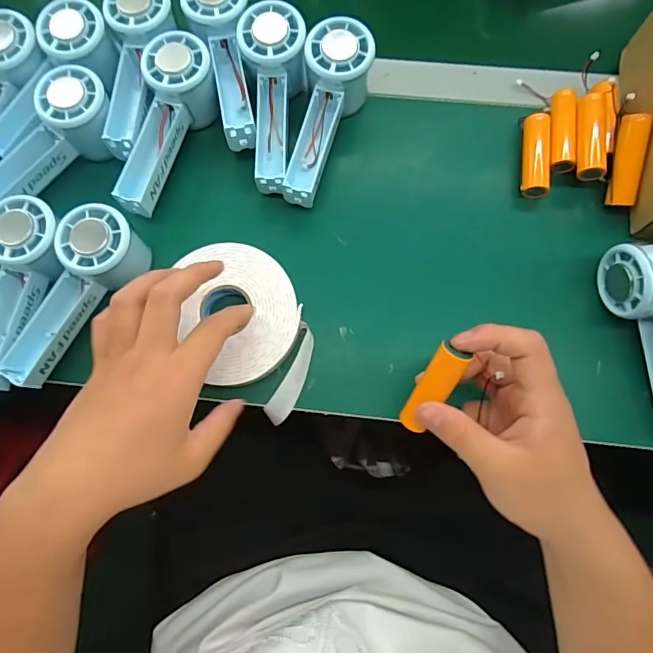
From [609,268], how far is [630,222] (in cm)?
5.7

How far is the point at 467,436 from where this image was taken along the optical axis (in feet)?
0.97

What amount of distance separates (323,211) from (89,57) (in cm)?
24.0

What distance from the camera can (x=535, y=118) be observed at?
0.41m

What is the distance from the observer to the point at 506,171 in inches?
16.31

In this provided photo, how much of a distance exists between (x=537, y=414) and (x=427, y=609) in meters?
0.23

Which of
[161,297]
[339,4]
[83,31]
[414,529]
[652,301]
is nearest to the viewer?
[161,297]

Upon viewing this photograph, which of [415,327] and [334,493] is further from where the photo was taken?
[334,493]

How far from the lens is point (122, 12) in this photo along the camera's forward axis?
1.264ft

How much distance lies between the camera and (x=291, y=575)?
16.37 inches

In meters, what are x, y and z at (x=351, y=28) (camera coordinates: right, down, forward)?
(0.021, -0.248, 0.378)

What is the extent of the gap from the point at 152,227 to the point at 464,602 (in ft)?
1.47

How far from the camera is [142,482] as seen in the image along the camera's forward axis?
0.890 feet

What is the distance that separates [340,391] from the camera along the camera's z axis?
0.37 metres

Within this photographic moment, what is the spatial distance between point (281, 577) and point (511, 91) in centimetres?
49.8

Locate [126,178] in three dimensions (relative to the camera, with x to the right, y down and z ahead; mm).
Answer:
(-170, -125, 381)

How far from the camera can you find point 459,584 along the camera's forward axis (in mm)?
592

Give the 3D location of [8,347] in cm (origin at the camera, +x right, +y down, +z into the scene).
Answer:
(-24.7, 1.6, 34.7)

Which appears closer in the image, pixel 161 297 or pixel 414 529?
pixel 161 297

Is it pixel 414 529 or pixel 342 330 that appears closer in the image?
pixel 342 330

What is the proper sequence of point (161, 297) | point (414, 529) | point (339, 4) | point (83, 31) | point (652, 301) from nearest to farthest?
1. point (161, 297)
2. point (652, 301)
3. point (83, 31)
4. point (339, 4)
5. point (414, 529)

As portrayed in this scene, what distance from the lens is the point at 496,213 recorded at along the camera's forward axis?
406mm

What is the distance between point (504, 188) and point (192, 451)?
1.117ft
